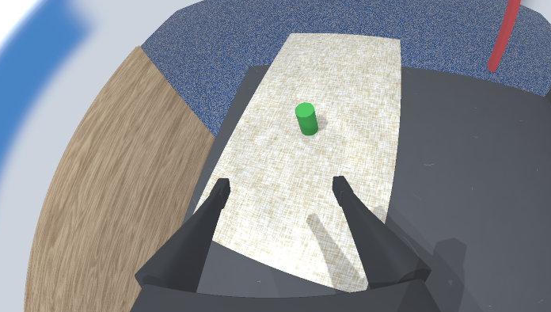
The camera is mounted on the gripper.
**Question:** What's the distance to the cylinder seen at (x=306, y=119) from the camera position in centimetres?
**Answer:** 31.7 cm

**Question:** Is the surface at (x=419, y=245) out past 10 cm from the camera?
**Answer:** yes

**Question:** From where this photo was taken, how far away is the surface at (x=393, y=165) in centimetres?
**Answer:** 28.8 cm

